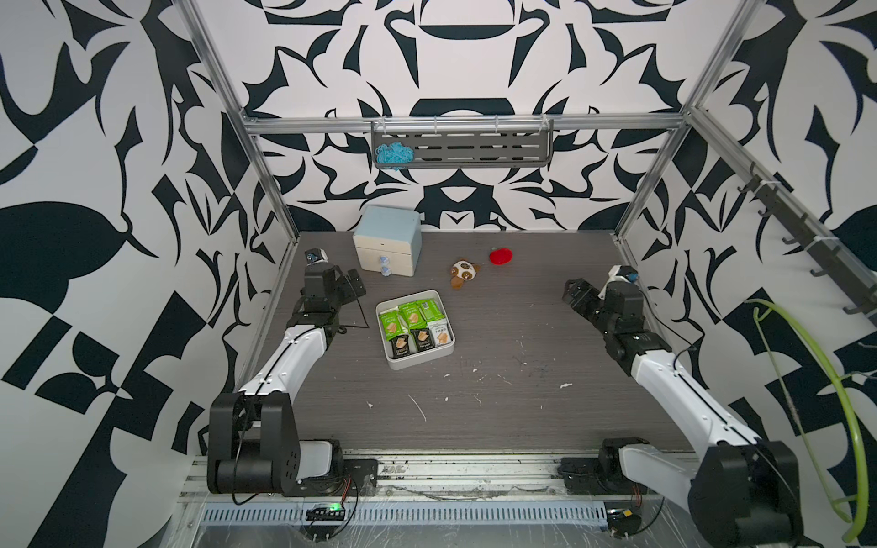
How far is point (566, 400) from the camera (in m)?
0.870
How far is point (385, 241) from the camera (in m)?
1.008
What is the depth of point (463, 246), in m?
1.188
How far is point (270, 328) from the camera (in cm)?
99.2
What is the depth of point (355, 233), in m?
1.006
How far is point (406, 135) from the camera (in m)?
0.986
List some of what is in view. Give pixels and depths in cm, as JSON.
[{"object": "blue crochet item", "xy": [398, 155], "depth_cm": 92.0}, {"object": "red plush heart", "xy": [499, 256], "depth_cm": 114.1}, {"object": "brown white plush toy", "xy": [463, 270], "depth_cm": 108.0}]
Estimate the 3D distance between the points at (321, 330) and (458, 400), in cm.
42.4
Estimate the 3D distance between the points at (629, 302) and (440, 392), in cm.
49.3
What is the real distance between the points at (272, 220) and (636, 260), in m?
1.240
